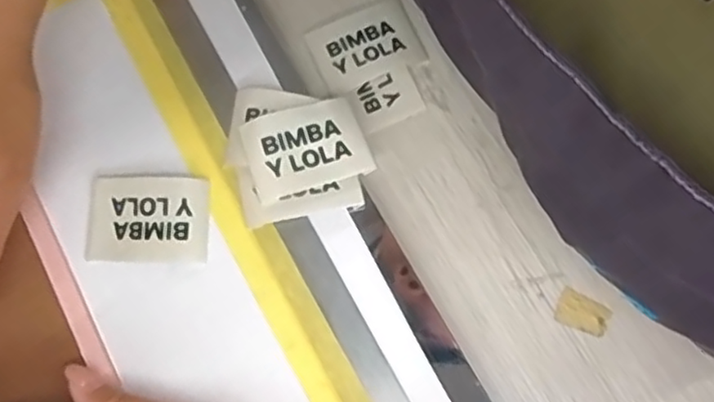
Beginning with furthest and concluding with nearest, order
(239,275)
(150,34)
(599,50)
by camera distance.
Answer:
(150,34)
(239,275)
(599,50)

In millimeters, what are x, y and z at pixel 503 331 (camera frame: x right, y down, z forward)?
(72, 64, 317)

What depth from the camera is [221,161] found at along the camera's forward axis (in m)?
0.317

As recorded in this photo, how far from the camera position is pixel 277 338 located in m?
0.299

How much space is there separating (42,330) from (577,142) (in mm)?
245

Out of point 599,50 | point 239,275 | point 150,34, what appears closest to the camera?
point 599,50

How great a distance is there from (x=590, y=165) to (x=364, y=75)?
0.156 m

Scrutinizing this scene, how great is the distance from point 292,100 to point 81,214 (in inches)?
4.56

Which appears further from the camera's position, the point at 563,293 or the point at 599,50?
the point at 563,293

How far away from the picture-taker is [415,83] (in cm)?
34.5

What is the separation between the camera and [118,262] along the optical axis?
0.306 meters

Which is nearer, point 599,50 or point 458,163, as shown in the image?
point 599,50

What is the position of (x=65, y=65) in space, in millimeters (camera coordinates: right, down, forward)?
(-148, -69, 330)

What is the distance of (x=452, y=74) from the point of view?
348 mm

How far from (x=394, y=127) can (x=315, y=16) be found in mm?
76

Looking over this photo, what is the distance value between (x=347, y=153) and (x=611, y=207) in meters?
0.131

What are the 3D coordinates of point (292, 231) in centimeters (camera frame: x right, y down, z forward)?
(-3.0, 1.5, 30.7)

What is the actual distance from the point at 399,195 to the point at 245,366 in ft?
0.377

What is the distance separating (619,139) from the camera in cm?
19.6

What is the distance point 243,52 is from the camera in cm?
33.3

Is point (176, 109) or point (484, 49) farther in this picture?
point (176, 109)

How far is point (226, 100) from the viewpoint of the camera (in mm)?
327

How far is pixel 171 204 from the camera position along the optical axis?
30.8cm
